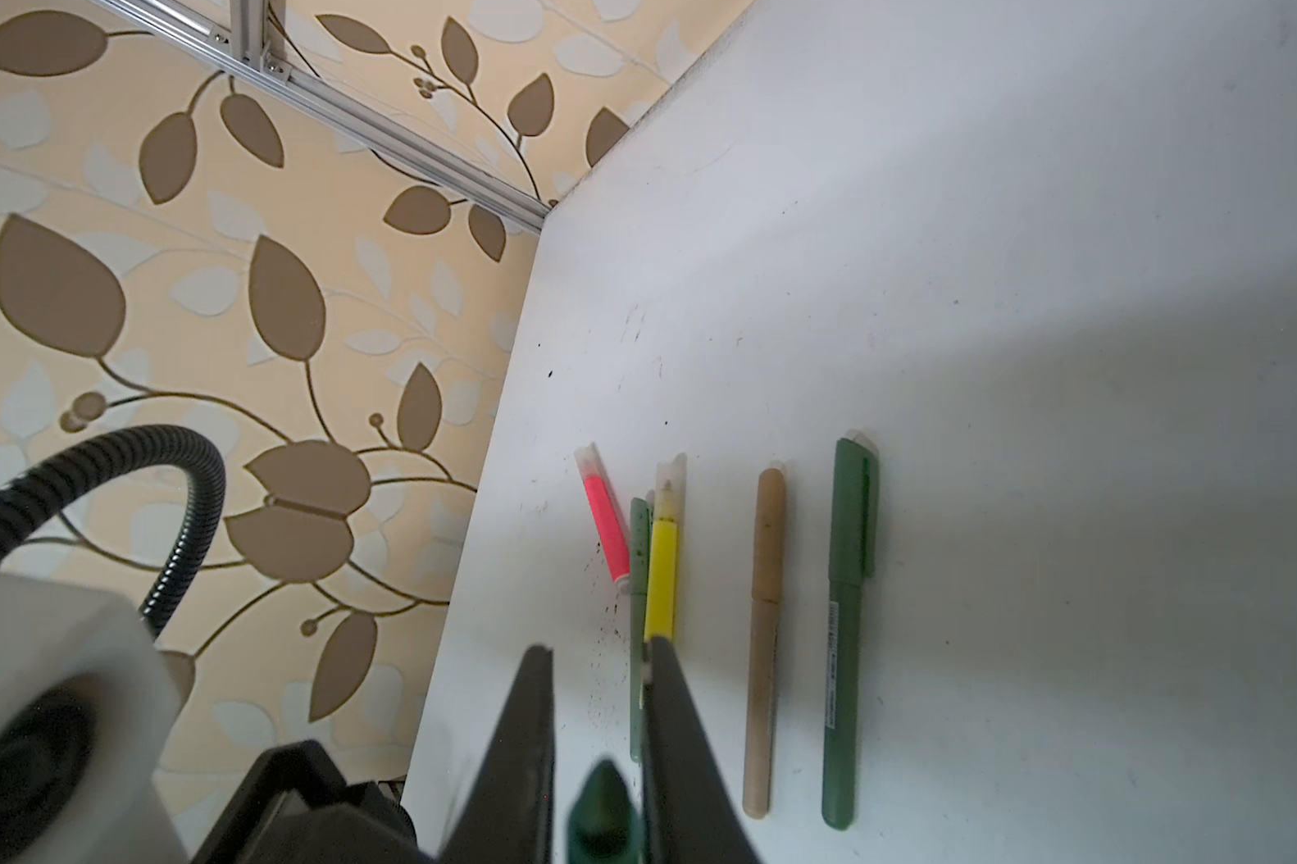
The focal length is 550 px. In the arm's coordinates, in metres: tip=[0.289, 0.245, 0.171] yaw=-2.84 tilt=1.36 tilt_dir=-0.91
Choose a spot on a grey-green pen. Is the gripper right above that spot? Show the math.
Grey-green pen: at (639, 557)
Spot straight below the gripper: (1066, 757)
Error right in the picture ~ -0.186 m
Error up in the picture ~ 0.115 m
Picture right, in the arm's axes = (cos(yaw), sin(yaw)) = (cos(-2.84), sin(-2.84)) = (-0.955, -0.297)
Picture up, in the arm's axes = (-sin(yaw), cos(yaw)) = (0.297, -0.955)
Move = error right * picture right + error up * picture up = -0.186 * (-0.955, -0.297) + 0.115 * (0.297, -0.955) = (0.212, -0.055) m
Target = tip + move = (0.289, 0.245) + (0.212, -0.055) = (0.501, 0.190) m
Distance to move = sqrt(0.212**2 + (-0.055)**2) = 0.219 m
Lined up (within 0.02 m)? 0.219 >= 0.02, so no
